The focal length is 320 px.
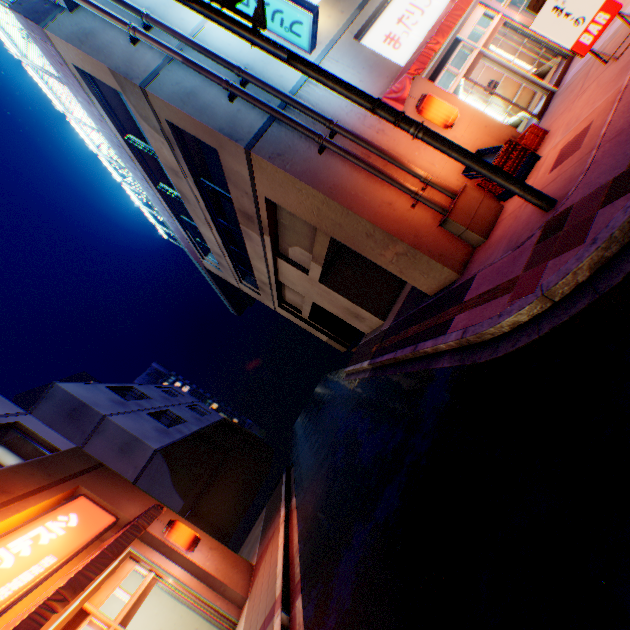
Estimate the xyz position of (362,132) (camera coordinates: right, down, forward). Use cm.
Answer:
(117, -448, 788)

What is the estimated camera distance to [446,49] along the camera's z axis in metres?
8.84

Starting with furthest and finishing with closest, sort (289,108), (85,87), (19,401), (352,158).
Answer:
1. (19,401)
2. (85,87)
3. (289,108)
4. (352,158)

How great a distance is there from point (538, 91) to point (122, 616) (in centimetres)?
1614

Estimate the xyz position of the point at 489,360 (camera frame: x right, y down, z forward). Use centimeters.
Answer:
(245, 64, 451)

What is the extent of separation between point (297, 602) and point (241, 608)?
3.79 metres

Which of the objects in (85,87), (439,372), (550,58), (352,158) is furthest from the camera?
(550,58)

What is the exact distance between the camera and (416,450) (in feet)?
16.3

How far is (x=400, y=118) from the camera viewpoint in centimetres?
503

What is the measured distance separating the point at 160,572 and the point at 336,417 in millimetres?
6933

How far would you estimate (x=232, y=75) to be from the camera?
7.95 meters

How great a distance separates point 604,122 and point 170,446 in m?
19.2

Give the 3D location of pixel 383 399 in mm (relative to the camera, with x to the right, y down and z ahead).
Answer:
(1728, 2133, 8083)

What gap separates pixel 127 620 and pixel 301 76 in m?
12.8

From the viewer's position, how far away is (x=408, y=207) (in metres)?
7.53

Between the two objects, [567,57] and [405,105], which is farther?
[567,57]

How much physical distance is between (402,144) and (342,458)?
26.7ft

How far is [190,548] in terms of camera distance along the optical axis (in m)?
8.36

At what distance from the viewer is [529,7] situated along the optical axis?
618cm

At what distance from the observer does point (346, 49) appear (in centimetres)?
841

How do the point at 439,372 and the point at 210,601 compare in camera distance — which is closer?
the point at 439,372

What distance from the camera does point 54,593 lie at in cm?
489

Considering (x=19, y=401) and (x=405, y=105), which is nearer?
(x=405, y=105)
